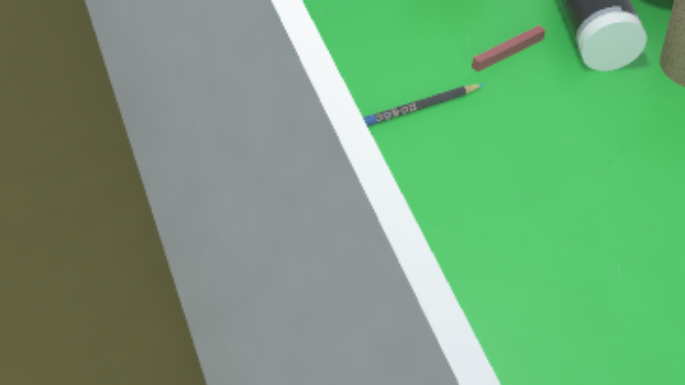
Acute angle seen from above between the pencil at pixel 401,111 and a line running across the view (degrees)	26
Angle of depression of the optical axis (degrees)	48
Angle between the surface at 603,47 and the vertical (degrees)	0
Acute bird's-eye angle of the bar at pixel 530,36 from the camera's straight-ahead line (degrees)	50
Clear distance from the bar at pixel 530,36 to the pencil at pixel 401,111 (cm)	2.3
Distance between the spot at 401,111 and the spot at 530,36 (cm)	17.5
